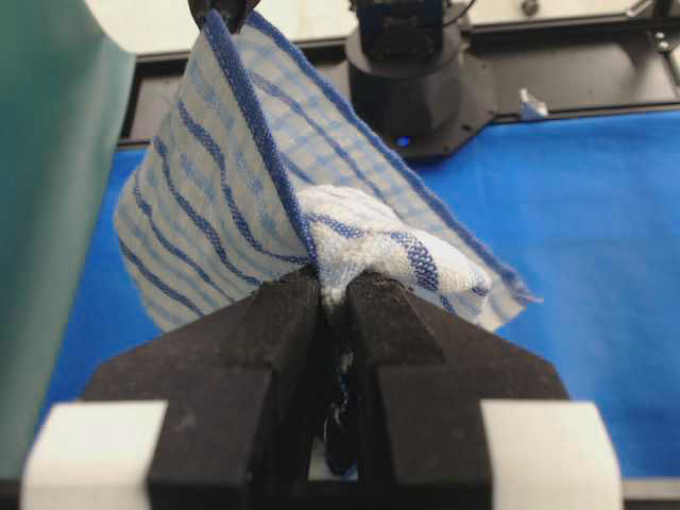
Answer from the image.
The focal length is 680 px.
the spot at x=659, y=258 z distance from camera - 61.8 cm
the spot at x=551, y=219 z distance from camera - 66.1 cm
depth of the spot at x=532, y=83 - 76.8 cm
